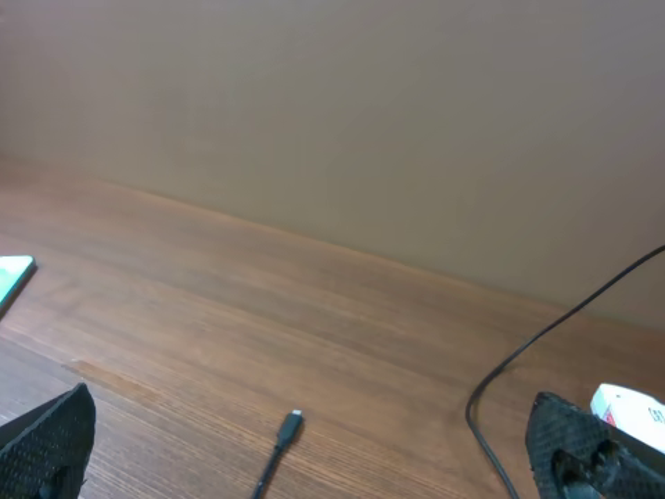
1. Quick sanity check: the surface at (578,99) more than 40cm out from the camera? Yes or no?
yes
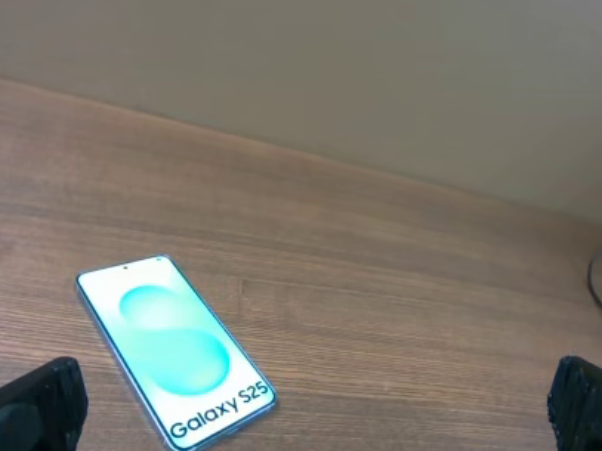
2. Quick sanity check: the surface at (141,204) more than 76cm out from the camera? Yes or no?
no
